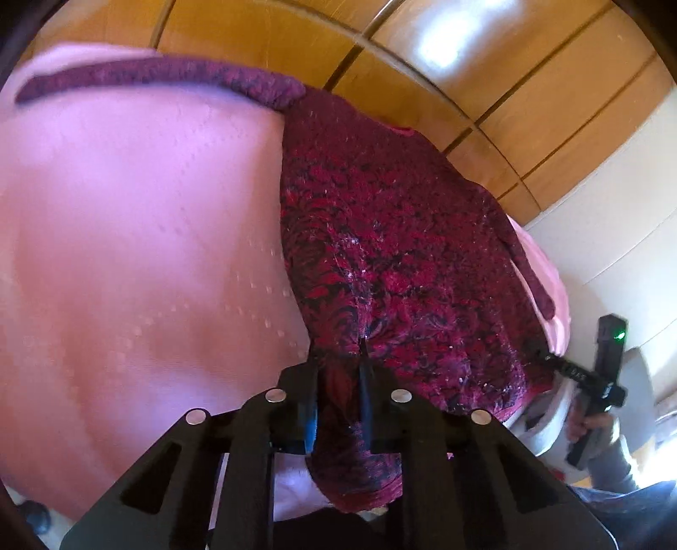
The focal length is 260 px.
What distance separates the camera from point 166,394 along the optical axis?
98 millimetres

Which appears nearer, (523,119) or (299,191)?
(299,191)

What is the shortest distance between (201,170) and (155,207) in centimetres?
5.6

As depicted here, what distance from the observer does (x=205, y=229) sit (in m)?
0.16

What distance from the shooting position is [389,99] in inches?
19.13

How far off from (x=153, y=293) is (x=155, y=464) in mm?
102

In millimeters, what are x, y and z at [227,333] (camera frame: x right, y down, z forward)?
(-60, 27, 133)

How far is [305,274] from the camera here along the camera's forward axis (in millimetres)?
149

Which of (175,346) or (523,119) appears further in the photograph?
(523,119)

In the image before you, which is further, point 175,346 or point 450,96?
point 450,96

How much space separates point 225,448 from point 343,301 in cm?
9.0

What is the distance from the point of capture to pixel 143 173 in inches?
5.82

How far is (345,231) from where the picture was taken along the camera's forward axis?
0.613ft

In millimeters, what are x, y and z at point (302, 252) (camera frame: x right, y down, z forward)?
(-21, -19, 158)

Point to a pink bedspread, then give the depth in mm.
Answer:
[127,232], 125 mm

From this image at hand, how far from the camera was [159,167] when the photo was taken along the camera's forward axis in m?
0.16

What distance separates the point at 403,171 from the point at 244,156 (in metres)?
0.20

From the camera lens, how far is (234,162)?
203 mm

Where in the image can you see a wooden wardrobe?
(423, 50)

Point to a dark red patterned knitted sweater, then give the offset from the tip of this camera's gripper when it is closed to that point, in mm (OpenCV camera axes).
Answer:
(402, 254), offset (56, -61, 87)
